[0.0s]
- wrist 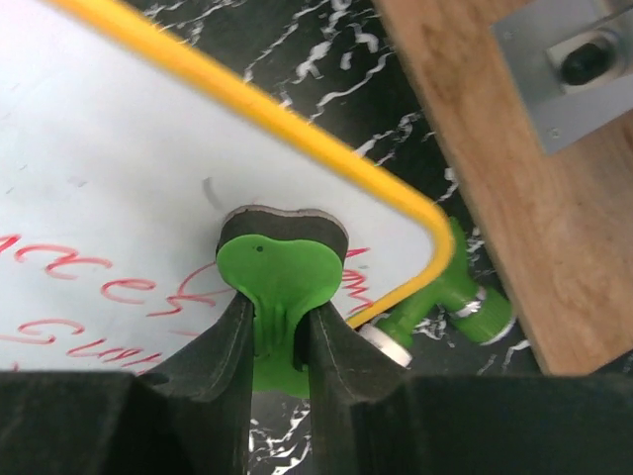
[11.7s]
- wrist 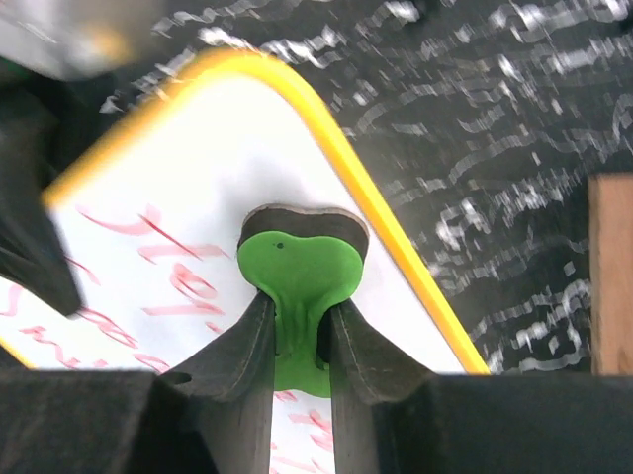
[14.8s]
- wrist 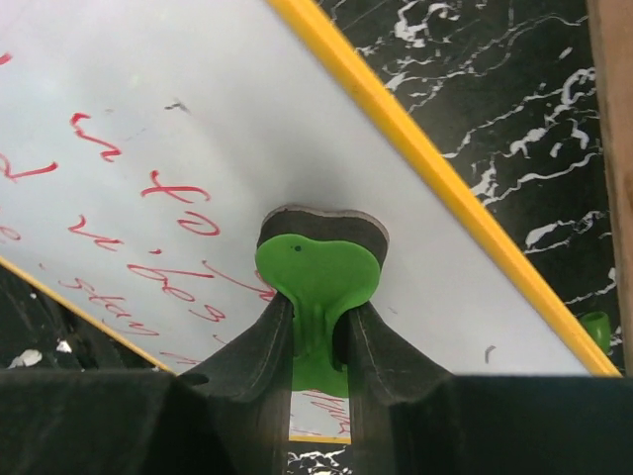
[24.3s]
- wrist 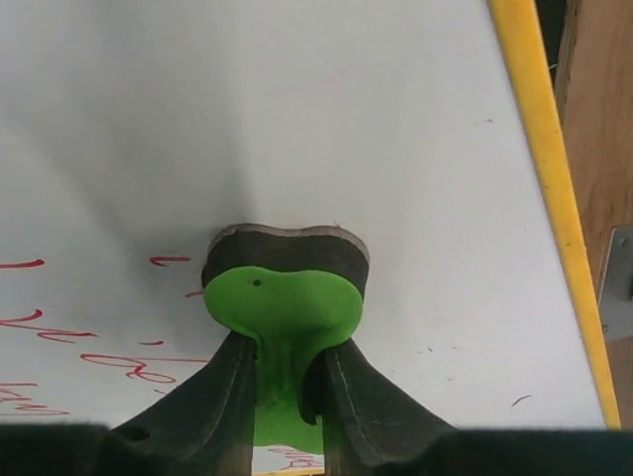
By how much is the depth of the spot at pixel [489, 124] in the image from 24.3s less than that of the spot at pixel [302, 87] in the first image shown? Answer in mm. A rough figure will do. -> 193 mm
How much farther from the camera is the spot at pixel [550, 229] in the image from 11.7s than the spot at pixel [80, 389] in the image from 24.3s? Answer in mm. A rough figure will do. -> 171 mm
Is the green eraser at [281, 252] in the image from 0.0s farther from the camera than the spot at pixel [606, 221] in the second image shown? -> No
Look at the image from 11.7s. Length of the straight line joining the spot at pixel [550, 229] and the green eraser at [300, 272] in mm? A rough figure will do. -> 336 mm
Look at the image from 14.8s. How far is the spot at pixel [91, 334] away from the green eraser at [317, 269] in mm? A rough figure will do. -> 302 mm
